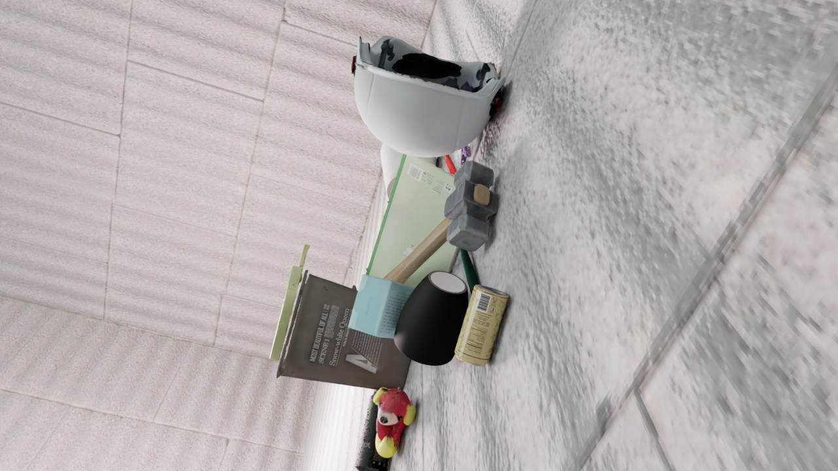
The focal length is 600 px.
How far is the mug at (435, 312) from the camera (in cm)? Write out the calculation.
Edge pixels: (445, 271), (420, 363)
Actual size ≈ 12.3 cm
Size in the image = √((445 - 420)² + (363 - 271)²) = 95 px
Depth = focal length · actual size / size in the image = 600 · 12.3 / 95 = 77.7 cm
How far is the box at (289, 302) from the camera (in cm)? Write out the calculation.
Edge pixels: (305, 244), (275, 361)
Actual size ≈ 22.3 cm
Size in the image = √((305 - 275)² + (361 - 244)²) = 121 px
Depth = focal length · actual size / size in the image = 600 · 22.3 / 121 = 110.6 cm
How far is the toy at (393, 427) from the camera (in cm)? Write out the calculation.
Edge pixels: (384, 387), (388, 458)
Actual size ≈ 11.2 cm
Size in the image = √((388 - 384)² + (458 - 387)²) = 71 px
Depth = focal length · actual size / size in the image = 600 · 11.2 / 71 = 94.6 cm
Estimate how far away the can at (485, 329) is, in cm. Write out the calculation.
Edge pixels: (492, 288), (469, 363)
Actual size ≈ 8.3 cm
Size in the image = √((492 - 469)² + (363 - 288)²) = 78 px
Depth = focal length · actual size / size in the image = 600 · 8.3 / 78 = 63.8 cm
